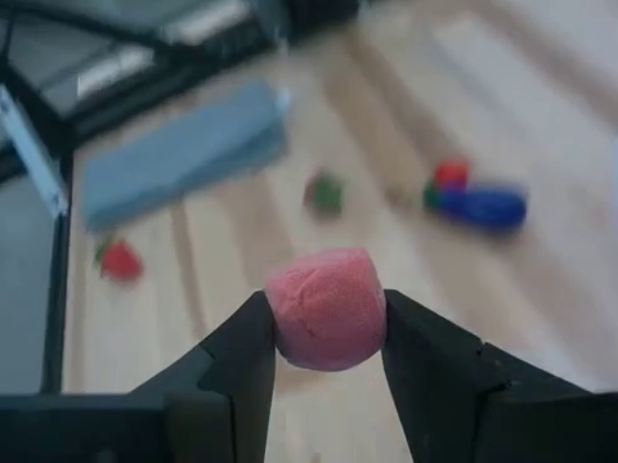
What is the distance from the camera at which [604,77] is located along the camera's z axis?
36.6 centimetres

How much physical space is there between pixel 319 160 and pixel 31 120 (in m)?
0.373

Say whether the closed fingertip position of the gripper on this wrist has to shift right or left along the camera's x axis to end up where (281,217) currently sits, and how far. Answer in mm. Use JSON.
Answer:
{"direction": "left", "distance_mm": 31}

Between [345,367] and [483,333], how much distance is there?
0.216m

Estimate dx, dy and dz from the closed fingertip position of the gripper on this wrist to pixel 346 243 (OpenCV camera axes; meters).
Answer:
(0.026, -0.009, 0.240)

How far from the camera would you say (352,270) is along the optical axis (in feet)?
0.325

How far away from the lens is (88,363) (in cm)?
35.5

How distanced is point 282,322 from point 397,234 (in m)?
0.258

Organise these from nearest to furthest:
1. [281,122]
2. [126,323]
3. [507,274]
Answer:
[507,274], [126,323], [281,122]

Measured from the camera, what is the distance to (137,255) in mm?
407

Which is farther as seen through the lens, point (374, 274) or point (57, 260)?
point (57, 260)

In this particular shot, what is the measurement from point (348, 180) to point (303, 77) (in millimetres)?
171

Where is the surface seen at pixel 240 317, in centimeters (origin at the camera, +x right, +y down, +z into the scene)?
(-1.5, 1.8, 8.7)

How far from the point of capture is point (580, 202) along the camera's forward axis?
31.4 cm

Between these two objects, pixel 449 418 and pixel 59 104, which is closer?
pixel 449 418

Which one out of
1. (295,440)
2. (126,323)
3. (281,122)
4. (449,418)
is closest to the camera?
(449,418)

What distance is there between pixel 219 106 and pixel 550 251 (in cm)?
36.0

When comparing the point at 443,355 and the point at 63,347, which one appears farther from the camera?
the point at 63,347

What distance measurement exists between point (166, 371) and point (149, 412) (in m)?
0.033

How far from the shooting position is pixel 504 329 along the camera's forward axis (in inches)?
11.11

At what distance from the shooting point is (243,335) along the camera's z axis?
0.077 meters

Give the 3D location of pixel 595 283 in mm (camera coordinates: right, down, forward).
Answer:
(188, 34, 282)

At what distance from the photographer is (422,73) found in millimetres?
431

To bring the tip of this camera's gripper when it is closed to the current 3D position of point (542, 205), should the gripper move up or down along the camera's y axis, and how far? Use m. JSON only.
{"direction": "up", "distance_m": 0.039}

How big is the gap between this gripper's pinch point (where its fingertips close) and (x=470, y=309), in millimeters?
217

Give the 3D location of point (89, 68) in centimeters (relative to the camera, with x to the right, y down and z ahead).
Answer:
(-34.9, -25.9, 64.4)

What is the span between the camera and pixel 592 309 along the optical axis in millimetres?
274
